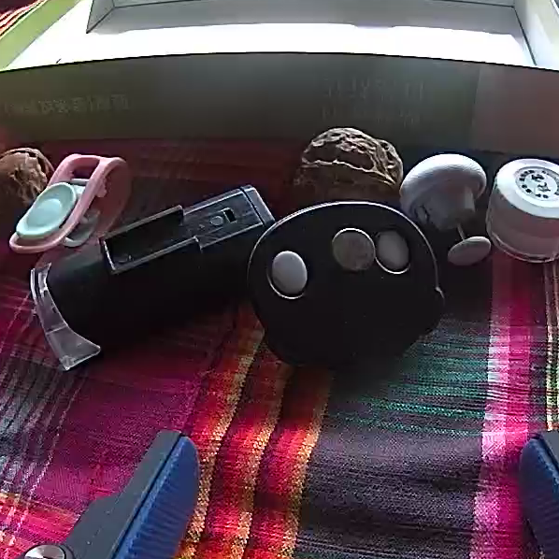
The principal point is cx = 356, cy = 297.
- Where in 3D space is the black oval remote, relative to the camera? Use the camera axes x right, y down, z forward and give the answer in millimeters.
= (-2, -4, 136)
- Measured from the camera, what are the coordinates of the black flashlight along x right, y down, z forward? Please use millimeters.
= (-49, -7, 135)
